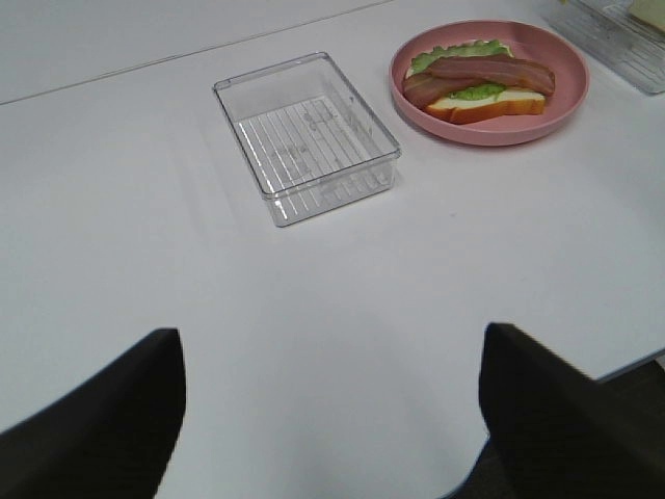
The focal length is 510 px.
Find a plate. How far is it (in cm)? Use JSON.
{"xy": [530, 42], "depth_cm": 60.5}
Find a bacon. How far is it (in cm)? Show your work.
Pixel: (500, 68)
Edges: (435, 60), (554, 79)
Apparent span = √((554 − 435)² + (79 − 60)²) = 121 px
True span ≈ 12.9 cm
Depth = focal length × true span ÷ apparent span = 510 × 12.9 ÷ 121 = 54.4 cm
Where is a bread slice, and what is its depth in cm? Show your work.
Pixel: (513, 101)
Edges: (429, 113), (545, 98)
Apparent span = √((545 − 429)² + (113 − 98)²) = 117 px
True span ≈ 12.0 cm
Depth = focal length × true span ÷ apparent span = 510 × 12.0 ÷ 117 = 52.3 cm
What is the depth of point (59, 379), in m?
0.39
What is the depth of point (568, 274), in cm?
42.1
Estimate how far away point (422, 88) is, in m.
0.55
